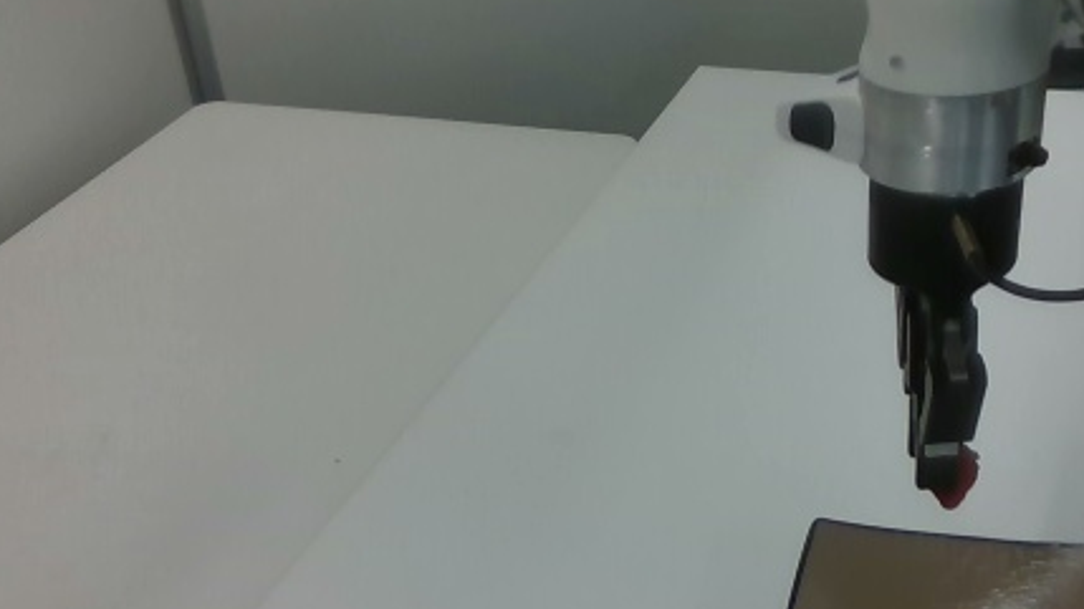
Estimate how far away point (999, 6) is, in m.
0.679
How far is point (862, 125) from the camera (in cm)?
74.1
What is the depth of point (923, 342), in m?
0.795
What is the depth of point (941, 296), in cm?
76.4
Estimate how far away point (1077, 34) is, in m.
0.718
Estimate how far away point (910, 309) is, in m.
0.818
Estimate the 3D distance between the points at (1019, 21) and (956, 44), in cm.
3.0
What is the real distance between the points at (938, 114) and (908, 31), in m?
0.040
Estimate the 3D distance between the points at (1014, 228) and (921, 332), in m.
0.071
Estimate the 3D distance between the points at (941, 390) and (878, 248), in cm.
7.9
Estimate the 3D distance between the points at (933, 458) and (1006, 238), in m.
0.130
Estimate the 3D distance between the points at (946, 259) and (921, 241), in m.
0.015
